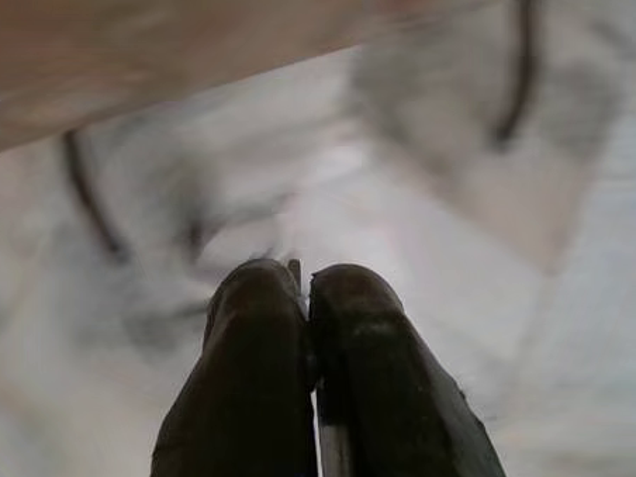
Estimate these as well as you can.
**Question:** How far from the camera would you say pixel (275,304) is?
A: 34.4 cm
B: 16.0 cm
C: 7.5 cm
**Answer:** C

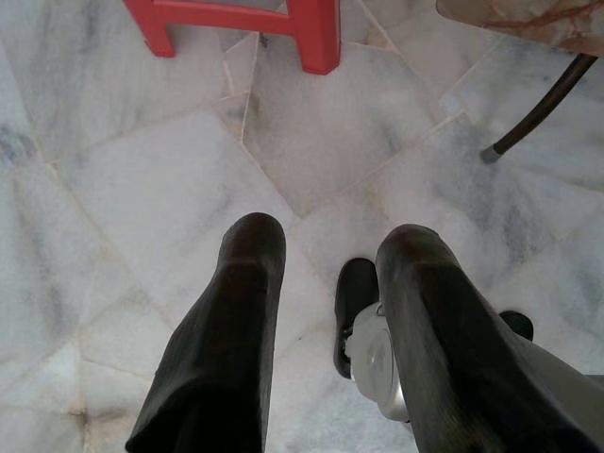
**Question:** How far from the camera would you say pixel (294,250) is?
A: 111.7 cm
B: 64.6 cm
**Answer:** B

